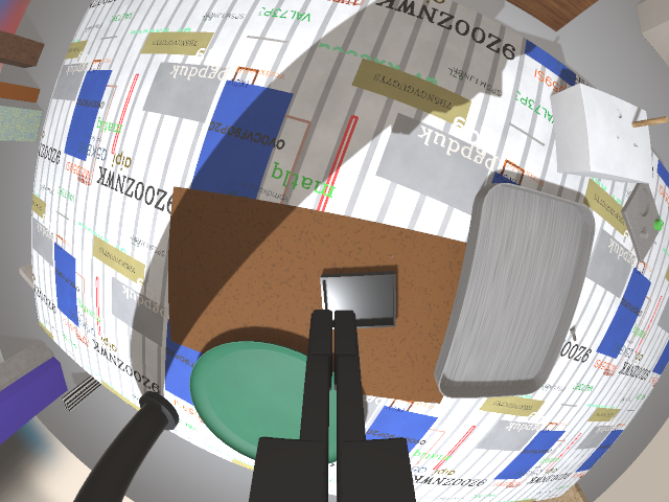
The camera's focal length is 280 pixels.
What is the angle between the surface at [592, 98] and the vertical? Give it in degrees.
90 deg
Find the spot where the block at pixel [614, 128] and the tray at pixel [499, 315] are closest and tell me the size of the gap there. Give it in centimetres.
3.5 cm
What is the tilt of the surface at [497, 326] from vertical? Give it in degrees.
90 deg
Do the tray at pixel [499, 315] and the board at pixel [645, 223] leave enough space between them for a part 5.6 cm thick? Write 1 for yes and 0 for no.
1
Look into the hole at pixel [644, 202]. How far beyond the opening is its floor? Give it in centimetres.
0.8 cm
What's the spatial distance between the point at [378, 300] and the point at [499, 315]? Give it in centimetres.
16.6 cm
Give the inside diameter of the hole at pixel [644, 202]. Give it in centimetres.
4.8 cm
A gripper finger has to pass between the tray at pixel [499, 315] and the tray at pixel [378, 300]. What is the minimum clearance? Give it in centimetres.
7.1 cm
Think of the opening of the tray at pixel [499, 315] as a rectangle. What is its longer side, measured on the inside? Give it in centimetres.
28.0 cm
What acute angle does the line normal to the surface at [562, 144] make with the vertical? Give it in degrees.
90 deg
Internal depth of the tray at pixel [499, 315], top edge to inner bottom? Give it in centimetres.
2.6 cm
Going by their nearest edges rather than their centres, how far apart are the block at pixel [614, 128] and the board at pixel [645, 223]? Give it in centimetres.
3.1 cm
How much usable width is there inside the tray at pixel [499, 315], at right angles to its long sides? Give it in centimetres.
18.6 cm
